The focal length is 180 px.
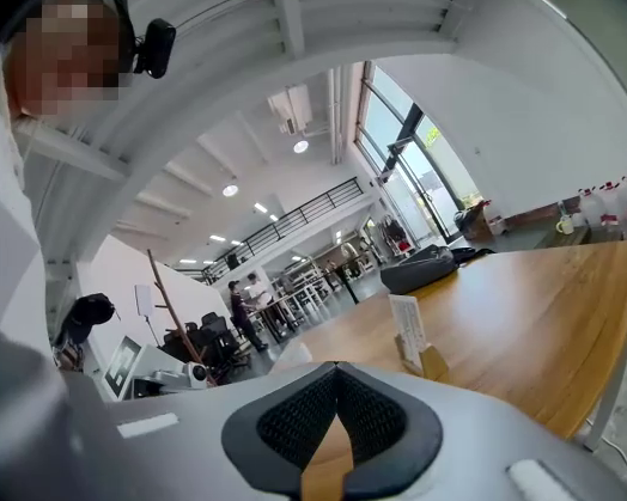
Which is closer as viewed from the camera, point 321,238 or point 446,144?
point 446,144

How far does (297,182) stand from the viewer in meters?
6.654

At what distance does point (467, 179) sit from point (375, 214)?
12.074 ft

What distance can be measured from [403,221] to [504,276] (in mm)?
5132

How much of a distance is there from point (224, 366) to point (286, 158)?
6.675 metres

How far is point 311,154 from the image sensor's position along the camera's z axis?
21.532ft

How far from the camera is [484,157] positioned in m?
1.807

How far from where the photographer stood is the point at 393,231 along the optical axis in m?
5.324

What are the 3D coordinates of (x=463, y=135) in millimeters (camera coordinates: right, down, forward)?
(2157, -1813, 1955)

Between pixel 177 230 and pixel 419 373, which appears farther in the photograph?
pixel 177 230

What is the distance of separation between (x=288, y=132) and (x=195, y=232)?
488.0 centimetres

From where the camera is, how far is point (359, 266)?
5.816 metres

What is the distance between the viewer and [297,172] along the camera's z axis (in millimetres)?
6616

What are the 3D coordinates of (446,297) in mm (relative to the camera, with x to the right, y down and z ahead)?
(398, 134, 442)

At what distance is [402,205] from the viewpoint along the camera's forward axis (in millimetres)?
4887

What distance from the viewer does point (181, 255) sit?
651.4cm

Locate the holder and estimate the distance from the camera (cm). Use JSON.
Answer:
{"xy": [433, 364], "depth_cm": 20.5}

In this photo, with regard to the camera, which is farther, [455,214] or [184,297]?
[184,297]
